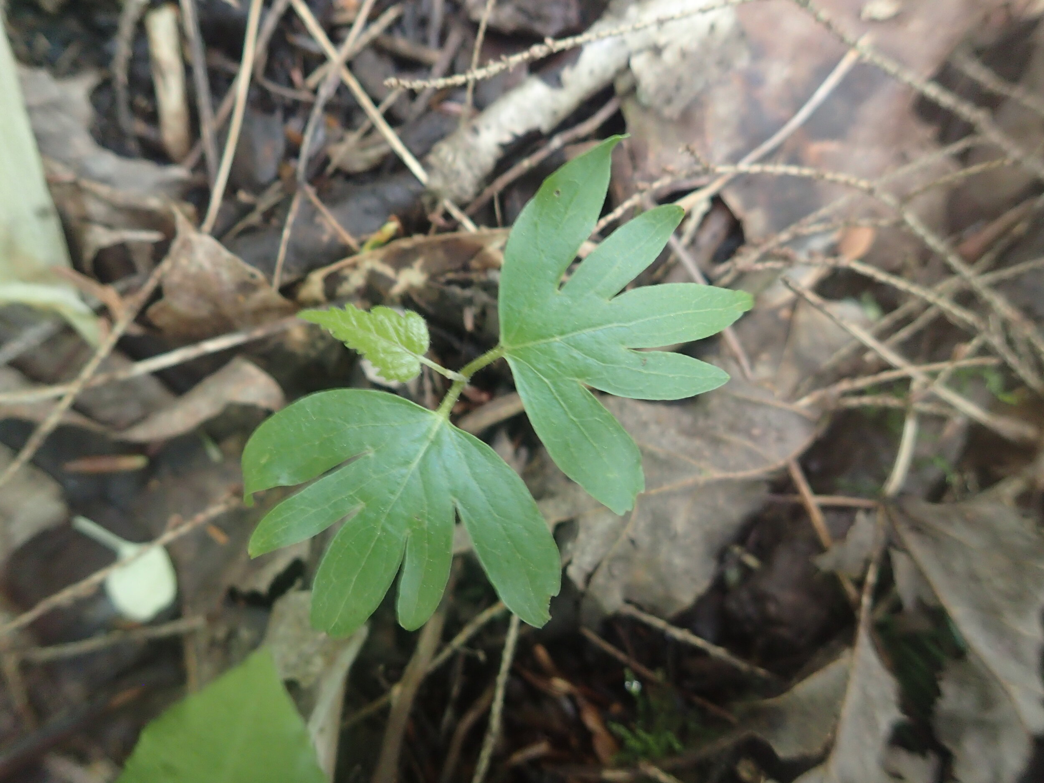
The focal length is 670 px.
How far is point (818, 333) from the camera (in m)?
0.068
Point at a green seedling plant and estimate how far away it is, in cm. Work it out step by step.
Pixel: (447, 462)
Edge pixels: (313, 584), (681, 216)
Size in pixels = √((681 - 313)² + (584 - 216)²) = 520 px
Physical size ≈ 3.9 cm
Distance from the camera = focal length × physical size / size in pixels = 670 × 3.9 / 520 = 5.0 cm
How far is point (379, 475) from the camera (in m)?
0.051
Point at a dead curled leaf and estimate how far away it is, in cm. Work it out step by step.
Pixel: (209, 402)
Edge pixels: (117, 437), (272, 377)
Size in pixels = √((272 - 117)² + (437 - 377)²) = 166 px
Physical size ≈ 1.7 cm
Distance from the camera = focal length × physical size / size in pixels = 670 × 1.7 / 166 = 6.9 cm
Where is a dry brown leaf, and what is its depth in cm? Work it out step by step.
Pixel: (703, 469)
Edge pixels: (590, 619), (819, 312)
Size in pixels = √((819 - 590)² + (619 - 312)²) = 383 px
Physical size ≈ 3.7 cm
Distance from the camera = focal length × physical size / size in pixels = 670 × 3.7 / 383 = 6.5 cm
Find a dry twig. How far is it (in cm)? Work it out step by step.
Pixel: (942, 393)
Edge pixels: (783, 282), (1036, 441)
Size in pixels = √((1036 - 783)² + (441 - 282)²) = 299 px
Physical size ≈ 2.9 cm
Distance from the camera = focal length × physical size / size in pixels = 670 × 2.9 / 299 = 6.5 cm
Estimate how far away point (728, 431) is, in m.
0.065
